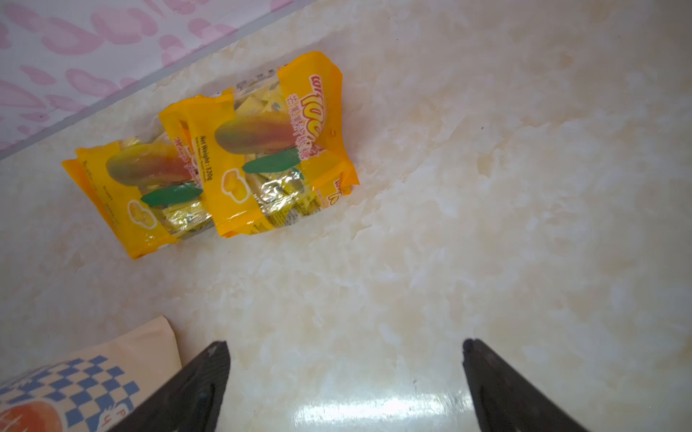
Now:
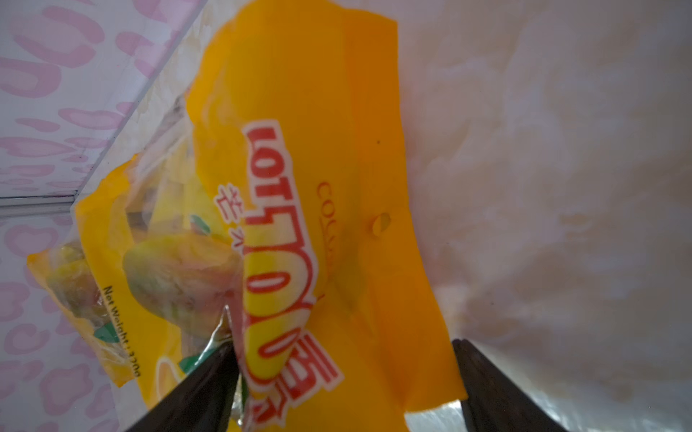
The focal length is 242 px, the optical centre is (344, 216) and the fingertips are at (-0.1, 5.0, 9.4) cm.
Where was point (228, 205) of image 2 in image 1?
[291, 101]
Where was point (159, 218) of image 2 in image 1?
[242, 111]
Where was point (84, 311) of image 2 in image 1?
[143, 179]
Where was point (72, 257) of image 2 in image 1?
[142, 143]
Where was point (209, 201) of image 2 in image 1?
[283, 99]
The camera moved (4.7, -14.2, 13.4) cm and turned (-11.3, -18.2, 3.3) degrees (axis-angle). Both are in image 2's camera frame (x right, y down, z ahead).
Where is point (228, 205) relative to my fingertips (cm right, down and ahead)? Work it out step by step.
Match in image 1: (291, 101)
Lens distortion: small, but non-square pixels can throw off triangulation
Depth by eye ≈ 7.7 cm
Right of the camera = (x - centre x) · depth / focal length = (228 - 344) · 7.7 / 242 = -3.7 cm
Down from the camera = (y - centre y) · depth / focal length = (205 - 216) · 7.7 / 242 = -0.4 cm
From the fingertips = (right, down, depth) - fingertips = (-3.7, -0.4, 7.7) - (-0.1, 5.0, 9.4) = (-3.6, -5.4, -1.7) cm
Between the fingers? no
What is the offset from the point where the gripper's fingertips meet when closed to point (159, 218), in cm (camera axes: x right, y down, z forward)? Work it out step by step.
Match in image 1: (242, 111)
Lens distortion: small, but non-square pixels can throw off triangulation
Depth by eye ≈ 10.3 cm
Right of the camera = (x - centre x) · depth / focal length = (159 - 344) · 10.3 / 242 = -7.9 cm
Down from the camera = (y - centre y) · depth / focal length = (218 - 216) · 10.3 / 242 = 0.1 cm
From the fingertips = (right, down, depth) - fingertips = (-7.9, 0.1, 10.3) - (-0.1, 5.0, 9.4) = (-7.8, -4.9, 0.9) cm
Between the fingers? no
